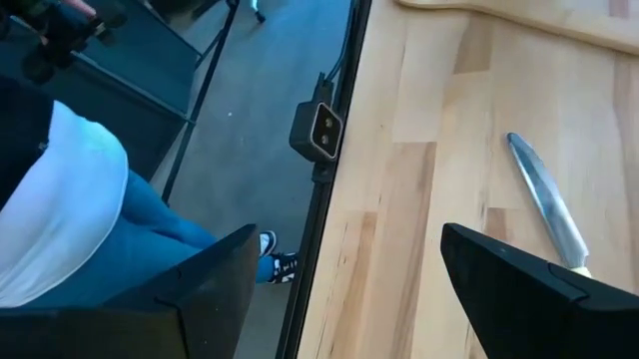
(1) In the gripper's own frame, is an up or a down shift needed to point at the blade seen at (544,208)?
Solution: down
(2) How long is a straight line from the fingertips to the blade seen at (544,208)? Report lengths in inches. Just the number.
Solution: 8
